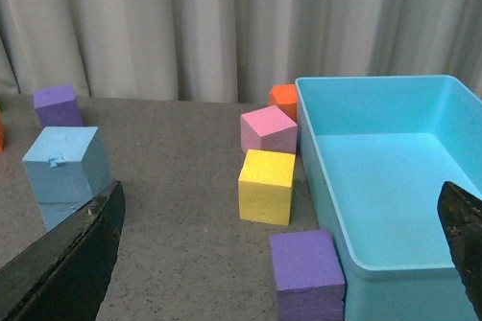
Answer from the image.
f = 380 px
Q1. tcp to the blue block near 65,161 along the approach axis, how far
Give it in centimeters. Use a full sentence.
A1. Depth-wise, along the approach, the blue block near 65,161 lies in front of the fingers by 22.3cm.

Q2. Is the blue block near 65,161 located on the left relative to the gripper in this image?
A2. Yes.

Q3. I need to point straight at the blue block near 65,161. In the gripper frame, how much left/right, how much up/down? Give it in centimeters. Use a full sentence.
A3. The in-plane displacement from the gripper axis to the blue block near 65,161 amounts to 18.4cm left and 16.7cm down.

